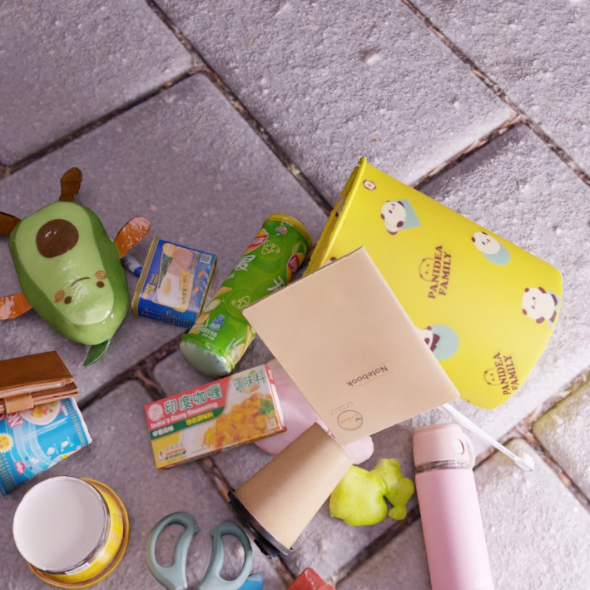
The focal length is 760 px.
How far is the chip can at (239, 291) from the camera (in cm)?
92.6
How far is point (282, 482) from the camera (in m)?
0.786
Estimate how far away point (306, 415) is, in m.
0.869
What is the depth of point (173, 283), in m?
0.920
